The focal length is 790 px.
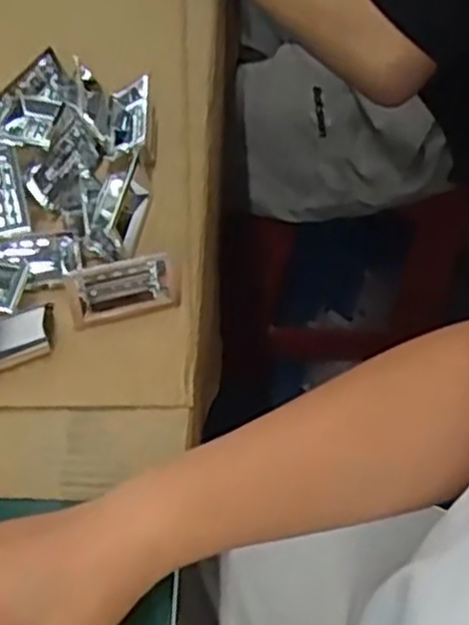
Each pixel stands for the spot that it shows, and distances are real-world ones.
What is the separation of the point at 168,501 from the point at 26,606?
0.246ft

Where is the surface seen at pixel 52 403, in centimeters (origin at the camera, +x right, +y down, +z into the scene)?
(-10.2, 5.1, 43.8)

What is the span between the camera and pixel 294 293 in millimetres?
1315

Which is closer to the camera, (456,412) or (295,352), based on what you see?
(456,412)

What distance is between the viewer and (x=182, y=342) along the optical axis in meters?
0.466

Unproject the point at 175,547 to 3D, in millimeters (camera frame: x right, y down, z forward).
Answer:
(-27, 108, 360)

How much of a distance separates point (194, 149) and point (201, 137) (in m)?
0.012

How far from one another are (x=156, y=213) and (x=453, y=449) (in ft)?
0.819

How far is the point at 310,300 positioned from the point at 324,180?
18.39 inches

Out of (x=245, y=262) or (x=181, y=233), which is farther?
(x=245, y=262)

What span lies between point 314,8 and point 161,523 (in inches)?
15.79

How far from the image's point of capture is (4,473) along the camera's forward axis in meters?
0.420

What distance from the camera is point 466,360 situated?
1.363ft

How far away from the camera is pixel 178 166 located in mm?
544

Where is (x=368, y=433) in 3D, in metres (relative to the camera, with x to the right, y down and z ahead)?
(0.065, 0.058, 0.381)

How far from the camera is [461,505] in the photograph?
0.367m

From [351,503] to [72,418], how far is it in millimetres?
159

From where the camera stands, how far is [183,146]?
55.1 cm

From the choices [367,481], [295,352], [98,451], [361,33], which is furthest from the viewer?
[295,352]

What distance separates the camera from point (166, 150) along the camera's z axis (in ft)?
1.782

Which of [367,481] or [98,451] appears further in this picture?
[98,451]

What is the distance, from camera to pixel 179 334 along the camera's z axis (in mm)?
468

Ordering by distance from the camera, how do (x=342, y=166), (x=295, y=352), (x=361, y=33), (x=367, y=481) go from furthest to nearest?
(x=295, y=352), (x=342, y=166), (x=361, y=33), (x=367, y=481)
